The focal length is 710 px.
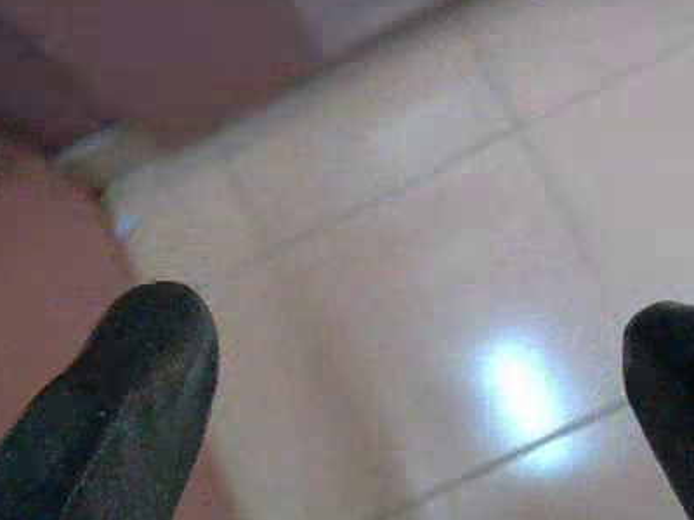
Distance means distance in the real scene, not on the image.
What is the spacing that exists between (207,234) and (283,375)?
17.5 cm

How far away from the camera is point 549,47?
0.71 m

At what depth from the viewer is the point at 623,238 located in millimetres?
666

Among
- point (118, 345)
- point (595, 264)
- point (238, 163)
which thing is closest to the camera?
point (118, 345)

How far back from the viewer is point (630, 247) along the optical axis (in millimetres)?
663

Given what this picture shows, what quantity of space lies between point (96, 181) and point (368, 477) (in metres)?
0.42

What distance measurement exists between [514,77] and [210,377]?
674mm

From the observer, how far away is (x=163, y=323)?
9.2 centimetres

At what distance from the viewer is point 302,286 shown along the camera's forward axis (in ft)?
2.40

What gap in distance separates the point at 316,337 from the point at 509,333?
195mm

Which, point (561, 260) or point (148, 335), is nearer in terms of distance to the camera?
point (148, 335)

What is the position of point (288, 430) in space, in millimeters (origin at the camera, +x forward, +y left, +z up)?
(708, 59, -174)

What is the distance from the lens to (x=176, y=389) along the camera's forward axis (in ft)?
0.29

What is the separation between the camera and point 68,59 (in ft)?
1.89

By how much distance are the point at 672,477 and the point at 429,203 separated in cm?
63.3

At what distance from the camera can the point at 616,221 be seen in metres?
0.67

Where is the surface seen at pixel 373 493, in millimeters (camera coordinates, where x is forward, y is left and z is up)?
(679, -27, -231)

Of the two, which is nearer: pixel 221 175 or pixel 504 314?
pixel 504 314

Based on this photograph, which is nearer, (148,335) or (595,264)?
(148,335)

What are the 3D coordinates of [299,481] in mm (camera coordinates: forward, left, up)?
(697, 48, -223)

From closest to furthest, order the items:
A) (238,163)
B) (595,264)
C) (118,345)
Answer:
(118,345)
(595,264)
(238,163)

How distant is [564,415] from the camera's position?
647 millimetres

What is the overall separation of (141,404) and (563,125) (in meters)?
0.68
